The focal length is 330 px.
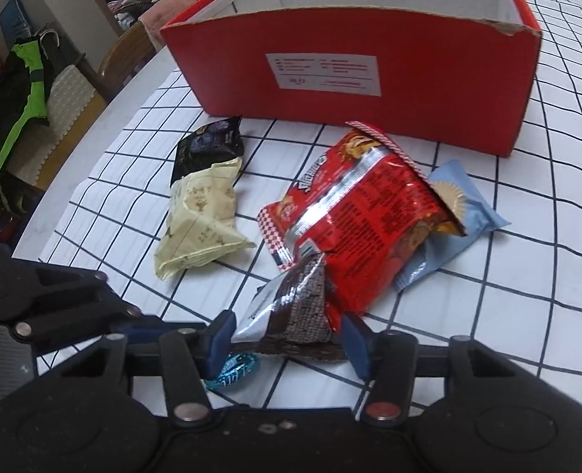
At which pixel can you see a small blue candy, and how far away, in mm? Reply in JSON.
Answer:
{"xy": [234, 371], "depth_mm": 166}

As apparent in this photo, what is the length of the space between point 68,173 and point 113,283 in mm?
231

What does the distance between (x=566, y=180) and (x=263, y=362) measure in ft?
0.823

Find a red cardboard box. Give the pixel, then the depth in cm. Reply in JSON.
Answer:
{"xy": [426, 84], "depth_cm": 17.8}

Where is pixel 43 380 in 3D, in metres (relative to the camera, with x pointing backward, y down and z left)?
(-0.053, 0.033, 0.057)

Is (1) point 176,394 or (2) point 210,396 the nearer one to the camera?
(1) point 176,394

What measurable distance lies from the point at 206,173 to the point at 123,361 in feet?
0.514

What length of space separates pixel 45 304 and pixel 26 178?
1786 mm

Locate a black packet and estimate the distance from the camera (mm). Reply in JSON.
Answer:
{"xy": [207, 149], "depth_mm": 239}

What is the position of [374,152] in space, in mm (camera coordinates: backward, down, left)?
(-171, -47, -46)

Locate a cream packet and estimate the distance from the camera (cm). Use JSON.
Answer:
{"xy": [204, 219], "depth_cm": 19.1}

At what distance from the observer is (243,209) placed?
0.239 metres

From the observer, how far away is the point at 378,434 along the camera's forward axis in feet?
0.165

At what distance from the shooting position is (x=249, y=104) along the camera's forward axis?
0.273 metres

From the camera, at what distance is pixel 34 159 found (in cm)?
130.6

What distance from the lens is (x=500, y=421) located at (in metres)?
0.046

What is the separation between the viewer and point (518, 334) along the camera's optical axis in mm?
144

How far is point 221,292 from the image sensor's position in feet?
0.687

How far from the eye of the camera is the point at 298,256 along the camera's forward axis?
7.42 inches

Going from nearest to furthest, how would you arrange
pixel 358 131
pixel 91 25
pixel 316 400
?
pixel 316 400 < pixel 358 131 < pixel 91 25

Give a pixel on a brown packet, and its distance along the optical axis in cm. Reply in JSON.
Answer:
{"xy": [295, 311], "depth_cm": 13.7}

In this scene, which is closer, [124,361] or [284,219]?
[124,361]

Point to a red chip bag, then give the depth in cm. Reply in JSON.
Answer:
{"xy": [361, 224], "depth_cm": 16.8}
